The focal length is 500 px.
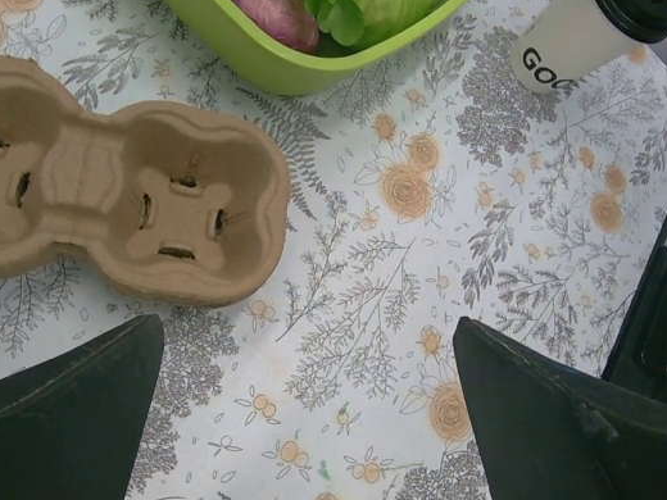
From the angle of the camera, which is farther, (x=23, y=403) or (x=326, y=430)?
(x=326, y=430)

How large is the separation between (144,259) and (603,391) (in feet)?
0.802

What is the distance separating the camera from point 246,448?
30.8 cm

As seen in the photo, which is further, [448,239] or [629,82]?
[629,82]

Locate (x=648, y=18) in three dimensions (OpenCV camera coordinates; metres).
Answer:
(0.233, -0.171, 0.384)

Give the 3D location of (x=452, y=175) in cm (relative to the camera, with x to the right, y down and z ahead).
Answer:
(9.9, -6.2, 42.7)

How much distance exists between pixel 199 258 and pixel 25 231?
94 mm

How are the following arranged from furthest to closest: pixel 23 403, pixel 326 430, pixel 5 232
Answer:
1. pixel 326 430
2. pixel 5 232
3. pixel 23 403

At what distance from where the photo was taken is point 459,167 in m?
0.432

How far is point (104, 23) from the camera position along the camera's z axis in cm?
34.1

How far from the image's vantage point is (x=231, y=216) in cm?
30.2

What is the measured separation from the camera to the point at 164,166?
296 millimetres

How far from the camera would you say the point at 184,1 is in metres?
0.321

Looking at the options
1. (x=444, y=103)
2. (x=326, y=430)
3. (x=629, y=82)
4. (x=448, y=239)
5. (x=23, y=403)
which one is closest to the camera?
(x=23, y=403)

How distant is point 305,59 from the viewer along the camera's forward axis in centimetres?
29.9

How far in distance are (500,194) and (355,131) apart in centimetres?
14.1

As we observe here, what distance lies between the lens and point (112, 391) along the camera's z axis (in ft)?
0.366

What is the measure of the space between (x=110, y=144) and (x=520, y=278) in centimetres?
33.0

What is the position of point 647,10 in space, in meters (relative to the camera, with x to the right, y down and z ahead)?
(0.230, -0.175, 0.381)

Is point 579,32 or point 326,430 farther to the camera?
point 579,32

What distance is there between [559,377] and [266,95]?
1.069 feet

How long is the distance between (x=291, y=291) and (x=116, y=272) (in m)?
0.132

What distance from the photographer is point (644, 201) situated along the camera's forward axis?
0.516 meters
